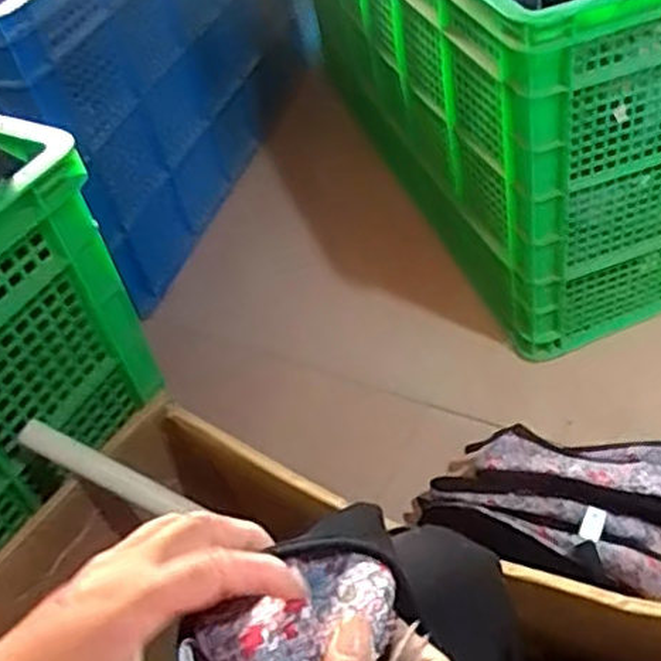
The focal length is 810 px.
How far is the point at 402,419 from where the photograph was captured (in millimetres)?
1129

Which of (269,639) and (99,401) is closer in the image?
(269,639)

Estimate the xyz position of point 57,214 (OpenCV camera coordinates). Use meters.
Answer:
(-0.238, -0.105, 0.745)

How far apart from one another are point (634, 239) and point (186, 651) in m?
0.83

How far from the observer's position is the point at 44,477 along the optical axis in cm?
84.0

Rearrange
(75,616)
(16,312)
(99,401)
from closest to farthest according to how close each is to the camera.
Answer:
(75,616), (16,312), (99,401)

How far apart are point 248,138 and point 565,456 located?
38.26 inches

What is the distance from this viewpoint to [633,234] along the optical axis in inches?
40.49

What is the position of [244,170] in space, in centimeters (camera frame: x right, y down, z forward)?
(-16.4, -31.5, 160.0)

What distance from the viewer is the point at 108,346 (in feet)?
2.85

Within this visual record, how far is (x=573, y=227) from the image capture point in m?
0.99

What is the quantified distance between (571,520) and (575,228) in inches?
14.03

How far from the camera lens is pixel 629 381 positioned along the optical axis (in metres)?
1.08

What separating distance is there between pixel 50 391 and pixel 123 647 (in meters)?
0.51

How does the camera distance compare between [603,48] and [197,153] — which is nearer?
[603,48]

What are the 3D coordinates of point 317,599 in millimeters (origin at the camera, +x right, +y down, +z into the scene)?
(-4, 125, 397)

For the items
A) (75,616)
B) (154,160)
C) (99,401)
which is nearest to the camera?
(75,616)

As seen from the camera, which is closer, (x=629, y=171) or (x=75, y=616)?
(x=75, y=616)

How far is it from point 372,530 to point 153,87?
1.02m

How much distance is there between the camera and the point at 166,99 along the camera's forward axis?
1319mm

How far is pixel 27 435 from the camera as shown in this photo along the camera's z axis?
30.86 inches

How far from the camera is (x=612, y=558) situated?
0.84m

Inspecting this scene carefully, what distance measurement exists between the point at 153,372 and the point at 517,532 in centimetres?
44.3
